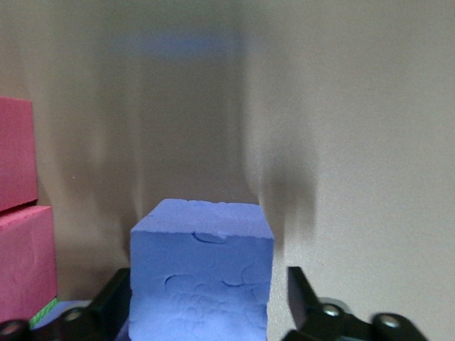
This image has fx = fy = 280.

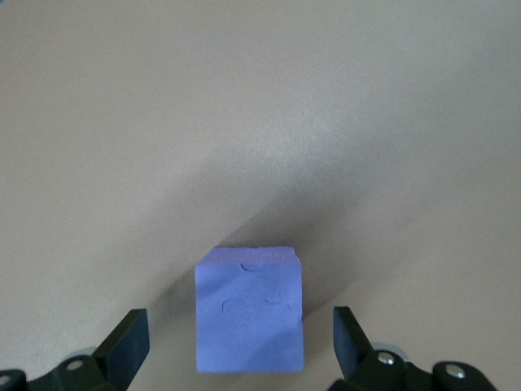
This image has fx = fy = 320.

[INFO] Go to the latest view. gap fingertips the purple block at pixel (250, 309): 1.1 cm
